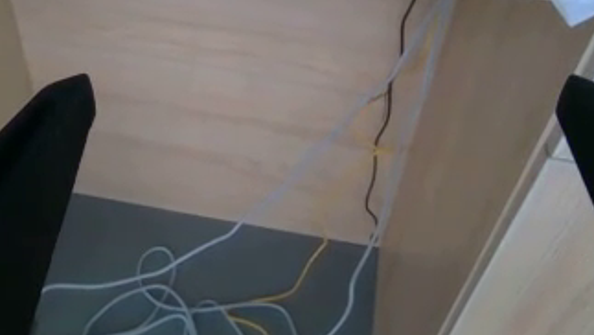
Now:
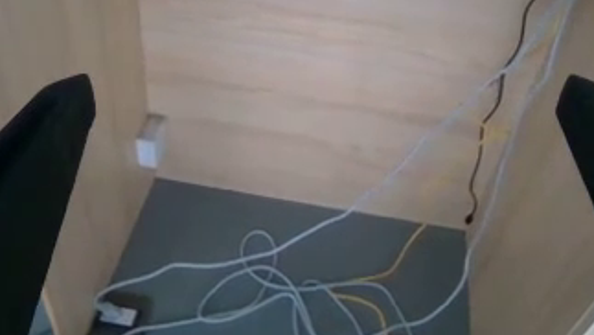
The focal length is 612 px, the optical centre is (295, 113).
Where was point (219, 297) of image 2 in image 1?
[107, 318]
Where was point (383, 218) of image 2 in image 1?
[290, 234]
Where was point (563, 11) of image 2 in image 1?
[440, 23]
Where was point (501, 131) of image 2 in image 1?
[395, 147]
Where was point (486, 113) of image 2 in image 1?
[379, 126]
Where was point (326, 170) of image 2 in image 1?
[227, 184]
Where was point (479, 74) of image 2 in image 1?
[366, 88]
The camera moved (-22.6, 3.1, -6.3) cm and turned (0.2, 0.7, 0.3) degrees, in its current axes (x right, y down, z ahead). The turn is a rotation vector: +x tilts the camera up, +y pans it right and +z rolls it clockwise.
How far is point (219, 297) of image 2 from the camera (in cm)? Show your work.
Match in image 1: (107, 318)
Lens distortion: small
With the camera's turn undone = (107, 318) rotated by (-0.2, -0.7, -0.3) degrees = (100, 322)
Disparity in x = 100 - 219 = -119 px
Pixels from centre = 100 - 295 = -195 px
Depth = (focal length · move right - pixels from centre · move ahead) / disparity = (612 · (-22.6) - (-195) · (-6.3)) / (-119) = (-13831.2 - 1228.5) / (-119) = -15059.7 / (-119) = 126.6 cm
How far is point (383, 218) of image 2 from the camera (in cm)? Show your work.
Match in image 1: (290, 234)
Lens distortion: small
With the camera's turn undone = (290, 234) rotated by (-0.2, -0.7, -0.3) degrees = (283, 236)
Disparity in x = 283 - 383 = -100 px
Pixels from centre = 283 - 295 = -12 px
Depth = (focal length · move right - pixels from centre · move ahead) / disparity = (612 · (-22.6) - (-12) · (-6.3)) / (-100) = (-13831.2 - 75.6) / (-100) = -13906.8 / (-100) = 139.1 cm
